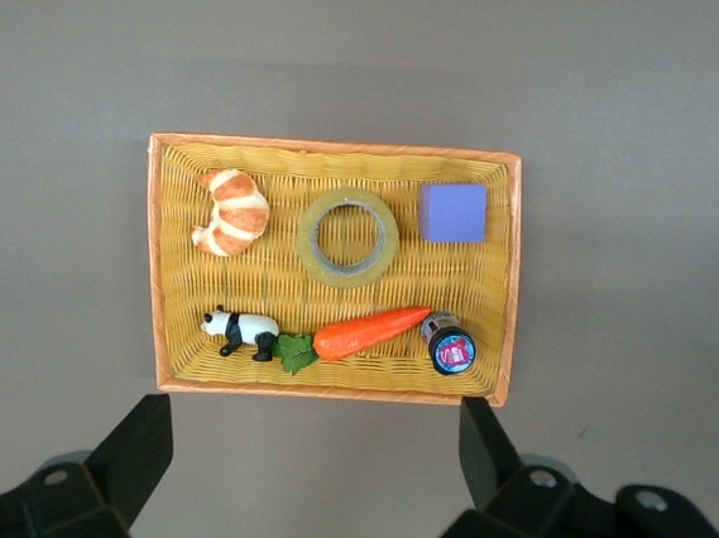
Question: How much does the wrist need to advance for the fingertips to be even with the tape located at (338, 275) (cm)? A rough figure will do.
Answer: 38

